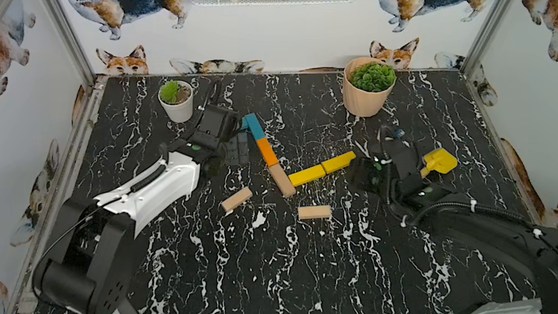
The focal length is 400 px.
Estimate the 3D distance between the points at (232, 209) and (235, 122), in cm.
30.0
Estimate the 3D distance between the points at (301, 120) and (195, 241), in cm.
43.6
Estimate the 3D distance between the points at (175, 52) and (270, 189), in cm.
53.8
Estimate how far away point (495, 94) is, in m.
1.162
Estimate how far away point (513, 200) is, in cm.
97.1
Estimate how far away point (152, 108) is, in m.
1.163
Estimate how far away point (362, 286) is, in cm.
84.5
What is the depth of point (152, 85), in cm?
122.2
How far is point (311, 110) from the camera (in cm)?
115.8
